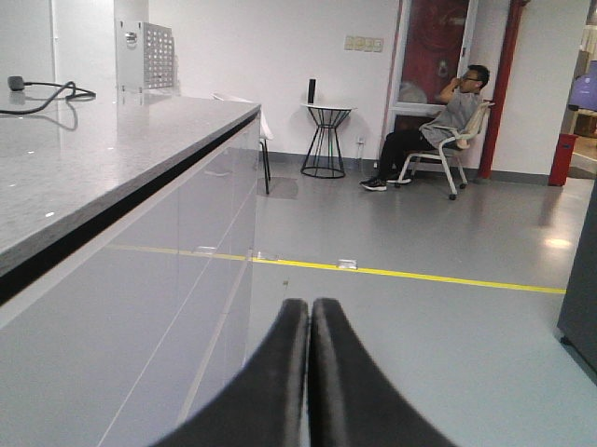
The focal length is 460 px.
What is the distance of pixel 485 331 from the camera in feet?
6.635

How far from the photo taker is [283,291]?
222.6 centimetres

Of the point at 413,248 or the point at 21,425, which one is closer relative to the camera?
the point at 21,425

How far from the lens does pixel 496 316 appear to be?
2154mm

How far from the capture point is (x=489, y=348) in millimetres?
1890

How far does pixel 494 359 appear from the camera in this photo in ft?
5.964

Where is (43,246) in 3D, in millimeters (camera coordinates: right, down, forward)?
(-172, 30, 324)

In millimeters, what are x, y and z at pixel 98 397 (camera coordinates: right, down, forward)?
(-175, 178, 426)

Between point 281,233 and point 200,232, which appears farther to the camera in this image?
point 281,233

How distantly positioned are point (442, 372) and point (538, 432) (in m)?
0.351

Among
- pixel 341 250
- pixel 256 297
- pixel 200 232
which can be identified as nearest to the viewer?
pixel 200 232

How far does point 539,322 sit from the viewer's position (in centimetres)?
213.0

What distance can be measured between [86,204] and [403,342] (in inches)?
68.05

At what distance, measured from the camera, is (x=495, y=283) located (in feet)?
8.200

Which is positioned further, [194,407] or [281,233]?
[281,233]

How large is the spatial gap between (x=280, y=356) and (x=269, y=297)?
211.9cm

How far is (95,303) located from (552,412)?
1667 millimetres

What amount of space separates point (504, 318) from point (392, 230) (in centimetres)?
117.2

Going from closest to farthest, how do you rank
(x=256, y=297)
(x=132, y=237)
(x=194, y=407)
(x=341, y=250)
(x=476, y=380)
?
(x=132, y=237) → (x=194, y=407) → (x=476, y=380) → (x=256, y=297) → (x=341, y=250)

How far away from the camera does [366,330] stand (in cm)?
195.2

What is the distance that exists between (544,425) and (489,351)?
1.312ft

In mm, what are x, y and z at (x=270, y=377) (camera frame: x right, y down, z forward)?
(-3, 30, 80)

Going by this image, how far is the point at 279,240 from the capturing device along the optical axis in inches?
113.22
